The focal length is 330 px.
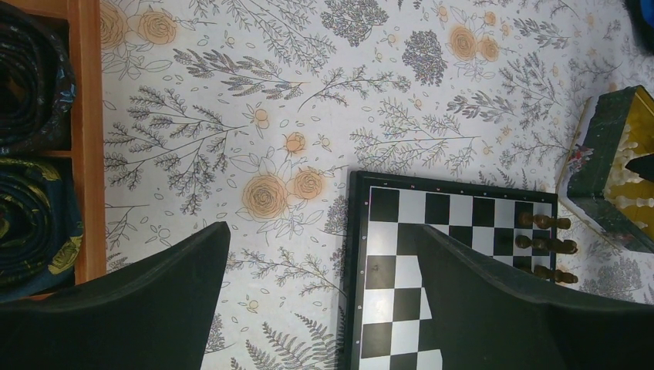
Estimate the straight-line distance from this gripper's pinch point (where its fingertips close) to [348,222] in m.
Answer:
0.168

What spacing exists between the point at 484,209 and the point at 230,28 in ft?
1.027

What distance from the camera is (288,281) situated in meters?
0.295

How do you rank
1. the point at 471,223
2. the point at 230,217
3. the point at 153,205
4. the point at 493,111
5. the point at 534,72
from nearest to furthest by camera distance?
the point at 153,205 < the point at 230,217 < the point at 471,223 < the point at 493,111 < the point at 534,72

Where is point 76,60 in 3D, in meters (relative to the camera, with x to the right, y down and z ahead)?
(-0.152, -0.077, 0.198)

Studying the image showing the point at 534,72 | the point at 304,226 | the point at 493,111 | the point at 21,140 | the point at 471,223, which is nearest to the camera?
the point at 21,140

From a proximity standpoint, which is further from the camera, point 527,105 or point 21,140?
point 527,105

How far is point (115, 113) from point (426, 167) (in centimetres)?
28.9

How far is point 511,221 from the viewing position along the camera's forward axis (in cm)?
37.9

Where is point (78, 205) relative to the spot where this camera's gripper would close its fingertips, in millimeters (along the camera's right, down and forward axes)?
(-143, -9, 41)

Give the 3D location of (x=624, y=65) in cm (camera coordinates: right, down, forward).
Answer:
(45.1, -18.9, 50.1)

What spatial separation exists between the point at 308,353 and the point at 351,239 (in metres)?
0.111

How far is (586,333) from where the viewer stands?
2.09 inches

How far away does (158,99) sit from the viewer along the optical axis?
0.850ft

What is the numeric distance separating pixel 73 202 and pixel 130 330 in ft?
0.516

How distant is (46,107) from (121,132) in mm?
62

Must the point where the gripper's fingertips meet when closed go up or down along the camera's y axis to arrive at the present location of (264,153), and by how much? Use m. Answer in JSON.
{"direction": "up", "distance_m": 0.050}

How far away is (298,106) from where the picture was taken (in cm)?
30.3

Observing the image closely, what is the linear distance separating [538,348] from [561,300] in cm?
1.1

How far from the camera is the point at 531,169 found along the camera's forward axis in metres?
0.417

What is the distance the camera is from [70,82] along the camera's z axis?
0.591ft

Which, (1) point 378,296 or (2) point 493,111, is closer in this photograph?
(1) point 378,296

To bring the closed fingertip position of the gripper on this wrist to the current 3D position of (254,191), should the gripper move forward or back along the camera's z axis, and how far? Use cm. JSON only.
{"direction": "forward", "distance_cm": 13.6}

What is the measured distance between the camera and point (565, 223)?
14.47 inches

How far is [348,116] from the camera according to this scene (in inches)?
12.68

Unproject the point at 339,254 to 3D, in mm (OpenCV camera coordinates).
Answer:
(11, 63, 314)

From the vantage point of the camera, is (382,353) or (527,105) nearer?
(382,353)
